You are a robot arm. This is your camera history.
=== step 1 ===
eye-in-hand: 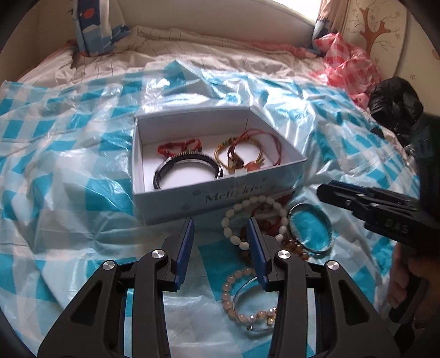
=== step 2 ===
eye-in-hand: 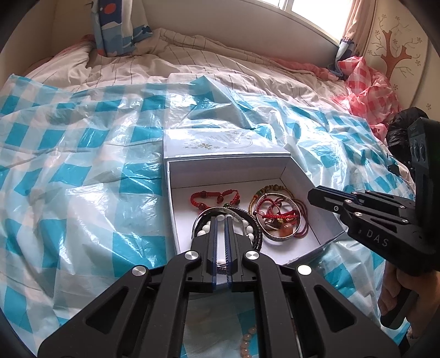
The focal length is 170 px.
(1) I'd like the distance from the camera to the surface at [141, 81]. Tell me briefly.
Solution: The surface at [141, 81] lies at roughly 0.390m from the camera.
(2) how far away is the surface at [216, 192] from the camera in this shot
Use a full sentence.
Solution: In camera coordinates, the surface at [216, 192] has a depth of 0.222m.
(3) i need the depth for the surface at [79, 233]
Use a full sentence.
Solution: The surface at [79, 233] has a depth from the camera of 0.113m.
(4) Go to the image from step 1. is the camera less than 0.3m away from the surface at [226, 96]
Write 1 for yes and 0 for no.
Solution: 0
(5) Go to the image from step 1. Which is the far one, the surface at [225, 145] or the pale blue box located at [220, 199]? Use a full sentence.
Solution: Between the surface at [225, 145] and the pale blue box located at [220, 199], the object deeper in the scene is the surface at [225, 145].
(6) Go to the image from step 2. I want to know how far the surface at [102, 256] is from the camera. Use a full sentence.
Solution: The distance between the lens and the surface at [102, 256] is 0.113m.
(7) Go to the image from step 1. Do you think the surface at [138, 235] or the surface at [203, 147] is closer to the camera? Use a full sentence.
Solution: Of the surface at [203, 147] and the surface at [138, 235], the one nearer the lens is the surface at [138, 235].
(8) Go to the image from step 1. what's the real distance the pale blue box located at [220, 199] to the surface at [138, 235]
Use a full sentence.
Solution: Measured point to point, the pale blue box located at [220, 199] and the surface at [138, 235] are 0.084m apart.
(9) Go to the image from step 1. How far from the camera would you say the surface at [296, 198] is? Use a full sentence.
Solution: Relative to the camera, the surface at [296, 198] sits at a depth of 0.204m.
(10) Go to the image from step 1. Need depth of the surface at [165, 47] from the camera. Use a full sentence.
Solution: Judging by eye, the surface at [165, 47] is 0.585m from the camera.
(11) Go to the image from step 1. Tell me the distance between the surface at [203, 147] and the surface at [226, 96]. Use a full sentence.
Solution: The real-world distance between the surface at [203, 147] and the surface at [226, 96] is approximately 0.210m.
